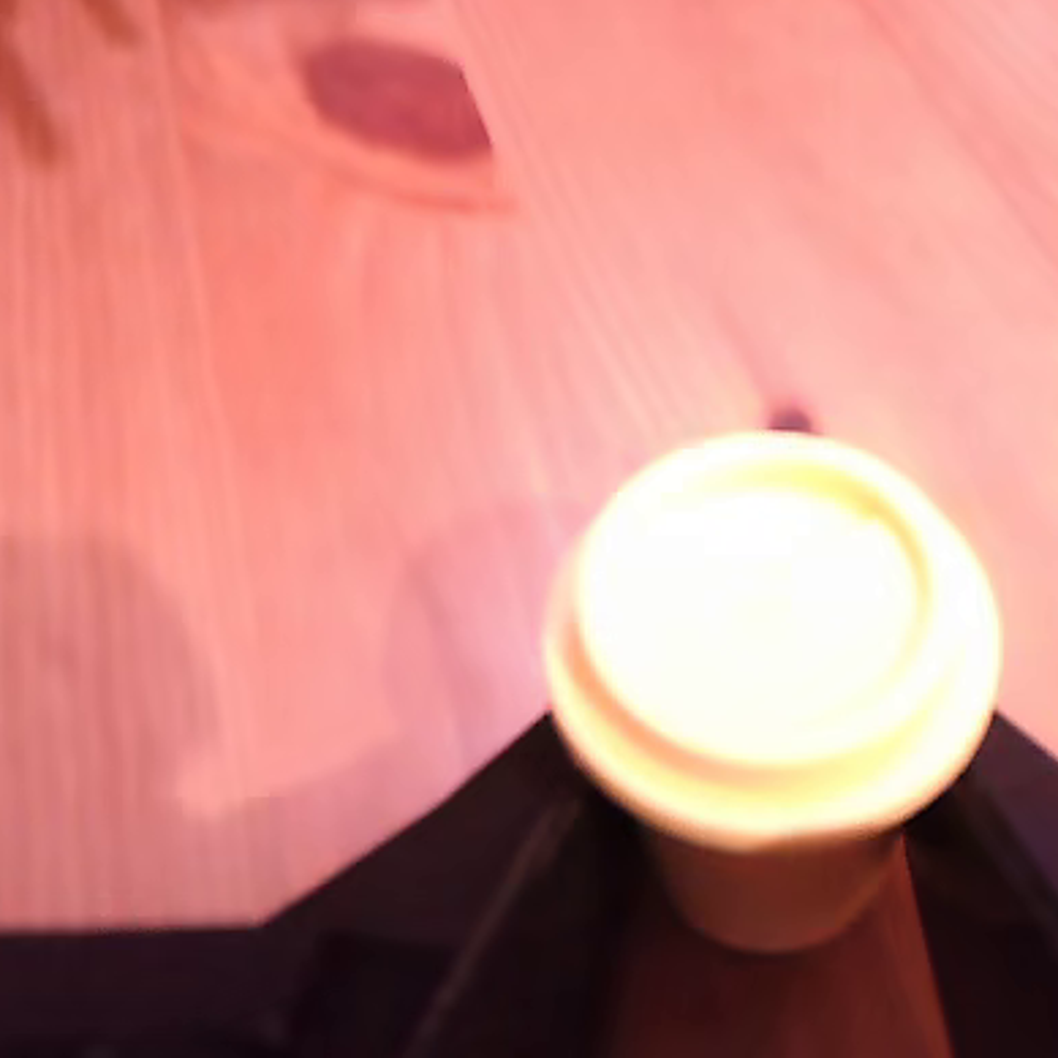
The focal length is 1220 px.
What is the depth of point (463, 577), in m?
0.146
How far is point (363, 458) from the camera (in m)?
0.155
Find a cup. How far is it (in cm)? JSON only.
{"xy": [773, 637], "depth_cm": 9.1}
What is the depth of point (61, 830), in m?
0.119
